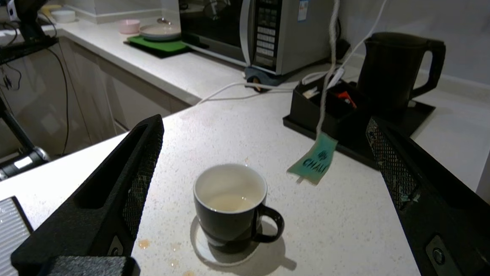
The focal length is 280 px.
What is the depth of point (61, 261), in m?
0.063
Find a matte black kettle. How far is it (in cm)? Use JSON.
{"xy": [396, 50], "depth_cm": 56.6}
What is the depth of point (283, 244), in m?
0.385
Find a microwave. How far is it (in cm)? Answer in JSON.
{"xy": [255, 23], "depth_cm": 75.7}
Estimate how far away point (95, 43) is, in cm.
112.1
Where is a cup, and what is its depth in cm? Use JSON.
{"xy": [231, 186], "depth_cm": 37.9}
